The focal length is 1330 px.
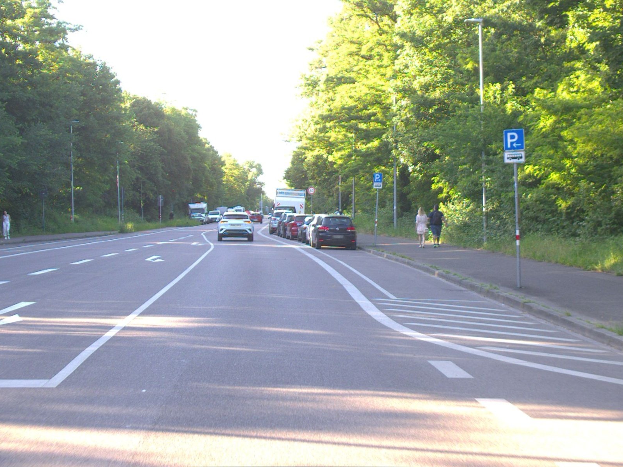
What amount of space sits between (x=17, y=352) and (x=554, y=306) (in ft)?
34.2

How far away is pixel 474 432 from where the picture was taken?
9.48 m

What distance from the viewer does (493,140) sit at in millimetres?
51134

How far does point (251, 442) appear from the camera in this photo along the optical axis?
8.89 metres

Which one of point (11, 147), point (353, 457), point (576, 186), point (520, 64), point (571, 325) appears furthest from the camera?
point (11, 147)

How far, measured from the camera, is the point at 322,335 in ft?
54.0

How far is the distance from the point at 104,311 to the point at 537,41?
3843 centimetres

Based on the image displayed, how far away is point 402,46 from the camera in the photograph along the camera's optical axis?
74094mm

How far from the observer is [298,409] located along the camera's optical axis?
10432mm

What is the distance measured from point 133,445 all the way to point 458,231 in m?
50.5

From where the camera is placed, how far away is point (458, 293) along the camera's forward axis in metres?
27.4

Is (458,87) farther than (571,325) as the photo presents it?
Yes

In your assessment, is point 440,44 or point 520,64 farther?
point 440,44

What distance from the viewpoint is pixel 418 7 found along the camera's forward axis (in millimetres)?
65925

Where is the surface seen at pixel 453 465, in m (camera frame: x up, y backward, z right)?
(-1.42, -8.23, 0.87)

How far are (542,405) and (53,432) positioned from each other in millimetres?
4087

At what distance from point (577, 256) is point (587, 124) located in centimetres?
431

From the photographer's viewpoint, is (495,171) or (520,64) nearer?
(495,171)

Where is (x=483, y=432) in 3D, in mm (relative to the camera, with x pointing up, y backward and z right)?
(-1403, -9487, 1220)

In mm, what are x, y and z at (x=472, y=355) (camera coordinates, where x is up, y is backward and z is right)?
(-1350, -14945, 1801)

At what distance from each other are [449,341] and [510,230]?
33615mm

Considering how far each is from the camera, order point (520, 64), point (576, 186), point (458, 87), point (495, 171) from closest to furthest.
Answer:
point (576, 186)
point (495, 171)
point (520, 64)
point (458, 87)

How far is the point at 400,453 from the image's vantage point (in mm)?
8652
